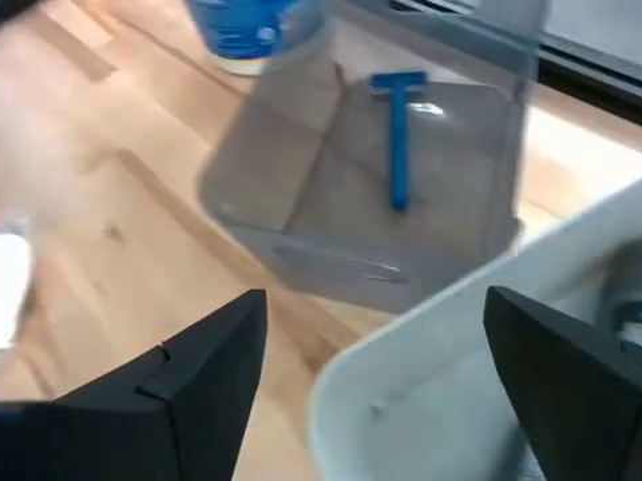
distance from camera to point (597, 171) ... 0.251 metres
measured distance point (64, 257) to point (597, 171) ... 0.346 metres
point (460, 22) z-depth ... 0.270 metres
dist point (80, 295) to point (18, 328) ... 0.042 metres
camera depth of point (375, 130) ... 0.302 metres
